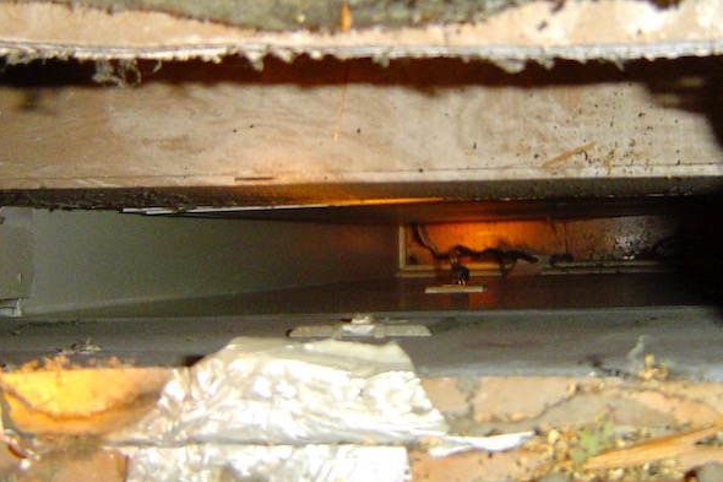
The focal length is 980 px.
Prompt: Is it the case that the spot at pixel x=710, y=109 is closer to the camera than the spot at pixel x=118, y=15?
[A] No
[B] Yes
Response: A

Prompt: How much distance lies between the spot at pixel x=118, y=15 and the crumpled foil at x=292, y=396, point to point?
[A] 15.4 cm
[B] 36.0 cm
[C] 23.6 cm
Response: A

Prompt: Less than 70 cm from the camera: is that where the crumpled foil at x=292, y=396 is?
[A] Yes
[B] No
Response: A

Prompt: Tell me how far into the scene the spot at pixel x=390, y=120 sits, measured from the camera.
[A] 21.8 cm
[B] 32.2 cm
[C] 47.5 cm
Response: C

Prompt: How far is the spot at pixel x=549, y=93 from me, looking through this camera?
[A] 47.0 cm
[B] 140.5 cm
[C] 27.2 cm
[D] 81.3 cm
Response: A

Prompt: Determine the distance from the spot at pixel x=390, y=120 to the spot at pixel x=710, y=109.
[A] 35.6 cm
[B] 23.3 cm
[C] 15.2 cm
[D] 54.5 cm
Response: C

